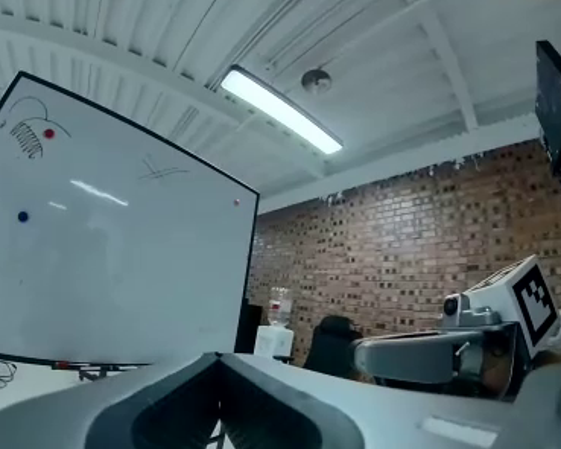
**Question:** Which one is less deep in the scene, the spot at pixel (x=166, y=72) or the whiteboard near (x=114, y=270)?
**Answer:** the whiteboard near (x=114, y=270)

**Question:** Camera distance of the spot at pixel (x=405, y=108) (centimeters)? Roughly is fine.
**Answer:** ~207 cm

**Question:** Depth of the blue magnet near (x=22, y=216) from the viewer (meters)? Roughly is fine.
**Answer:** ~0.40 m

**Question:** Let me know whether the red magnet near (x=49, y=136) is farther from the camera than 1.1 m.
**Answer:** nope

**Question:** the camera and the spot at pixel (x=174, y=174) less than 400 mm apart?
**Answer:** nope

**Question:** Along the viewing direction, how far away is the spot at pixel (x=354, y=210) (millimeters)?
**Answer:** ~2578 mm

